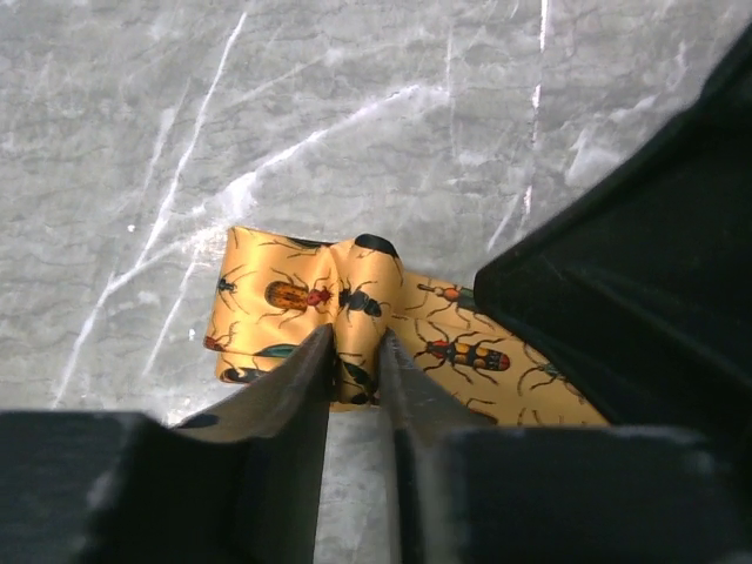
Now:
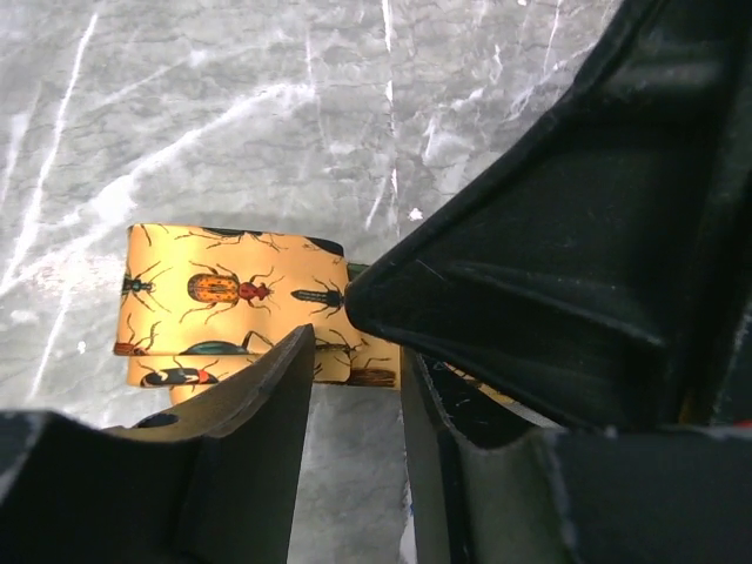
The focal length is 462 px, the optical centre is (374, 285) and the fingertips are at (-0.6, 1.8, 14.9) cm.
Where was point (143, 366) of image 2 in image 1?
[226, 361]
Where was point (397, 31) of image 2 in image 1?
[555, 26]
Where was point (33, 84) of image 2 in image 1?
[184, 80]
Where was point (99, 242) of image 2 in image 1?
[219, 236]
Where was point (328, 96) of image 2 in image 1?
[464, 100]
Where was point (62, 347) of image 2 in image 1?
[176, 331]
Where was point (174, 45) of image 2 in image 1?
[312, 43]
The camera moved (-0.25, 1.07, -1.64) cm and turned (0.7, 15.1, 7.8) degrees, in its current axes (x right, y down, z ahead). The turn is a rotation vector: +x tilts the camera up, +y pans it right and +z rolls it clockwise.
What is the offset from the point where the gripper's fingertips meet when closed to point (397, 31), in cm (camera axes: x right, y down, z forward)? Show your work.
Same point in image 1: (555, 26)
Lens distortion: small
Without the rotation = (555, 26) rotated by (-0.7, -15.1, -7.8) degrees = (391, 34)
Shift in x = 391 - 397 = -6 px, too small to triangulate
Depth by eye ≈ 20.8 cm
Right of the camera ≈ 1.1 cm
Down from the camera ≈ -11.6 cm
From the fingertips = (right, down, depth) - fingertips = (1.1, -11.6, 20.8) - (-0.6, 1.8, 14.9) = (1.7, -13.4, 5.9) cm
Between the fingers? no
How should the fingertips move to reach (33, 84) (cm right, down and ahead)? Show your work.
Same point in image 1: (184, 80)
Lens distortion: small
Without the rotation = (184, 80) rotated by (-0.7, -15.1, -7.8) degrees = (-11, 93)
Shift in x = -11 - 33 = -44 px
Pixels from centre = -11 - 374 = -385 px
Depth = (focal length * move right - pixels from centre * move ahead) / shift = (462 * (-0.25) - (-385) * (-1.64)) / (-44) = (-115.5 - 631.4) / (-44) = -746.9 / (-44) = 17.0 cm
Right of the camera ≈ -12.7 cm
Down from the camera ≈ -7.5 cm
From the fingertips = (right, down, depth) - fingertips = (-12.7, -7.5, 17.0) - (-0.6, 1.8, 14.9) = (-12.1, -9.3, 2.1) cm
Between the fingers? no
